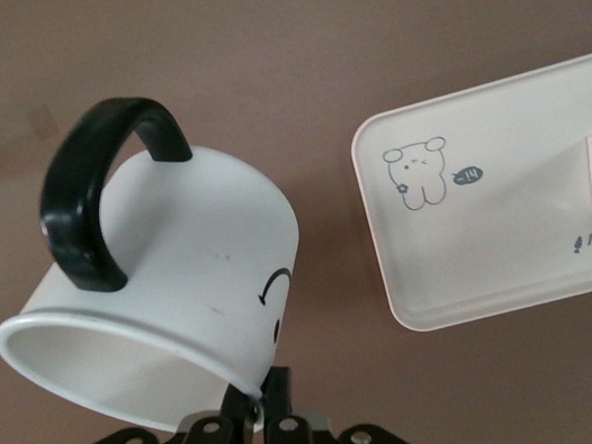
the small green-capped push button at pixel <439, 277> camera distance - Small green-capped push button not visible
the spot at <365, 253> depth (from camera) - 17.0 inches
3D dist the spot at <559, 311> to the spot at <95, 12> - 21.0 inches
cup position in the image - <184, 279>
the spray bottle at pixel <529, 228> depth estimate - No spray bottle visible
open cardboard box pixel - Can't see any open cardboard box
